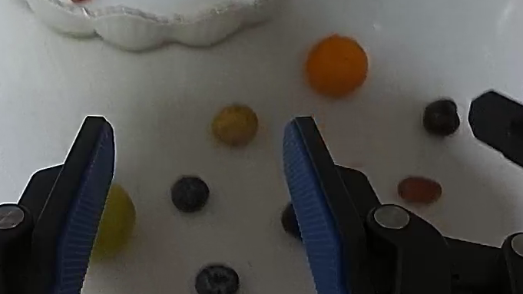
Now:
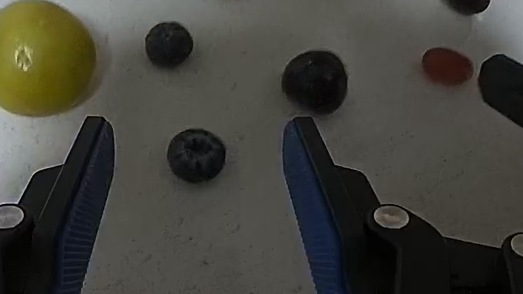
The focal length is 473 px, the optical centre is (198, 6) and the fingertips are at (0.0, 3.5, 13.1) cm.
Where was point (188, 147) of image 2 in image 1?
[210, 279]
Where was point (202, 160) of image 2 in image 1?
[221, 288]
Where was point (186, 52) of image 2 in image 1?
[204, 200]
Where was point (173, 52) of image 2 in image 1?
[194, 203]
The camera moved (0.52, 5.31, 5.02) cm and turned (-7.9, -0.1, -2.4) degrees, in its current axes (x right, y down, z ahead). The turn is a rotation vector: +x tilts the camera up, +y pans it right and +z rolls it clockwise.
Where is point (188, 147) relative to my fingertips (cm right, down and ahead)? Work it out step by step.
In image 1: (210, 279)
Lens distortion: too large to triangulate
Depth ≈ 17.5 cm
Right of the camera ≈ -0.4 cm
Down from the camera ≈ 5.4 cm
From the fingertips = (right, down, depth) - fingertips = (-0.4, 5.4, 17.5) - (0.0, 3.5, 13.1) = (-0.4, 1.9, 4.4) cm
If I closed now, would that point be between the fingertips? no
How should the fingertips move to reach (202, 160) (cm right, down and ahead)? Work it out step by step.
In image 1: (221, 288)
Lens distortion: too large to triangulate
Depth ≈ 17.1 cm
Right of the camera ≈ 0.1 cm
Down from the camera ≈ 5.8 cm
From the fingertips = (right, down, depth) - fingertips = (0.1, 5.8, 17.1) - (0.0, 3.5, 13.1) = (0.1, 2.3, 4.0) cm
If I closed now, would that point be between the fingertips? no
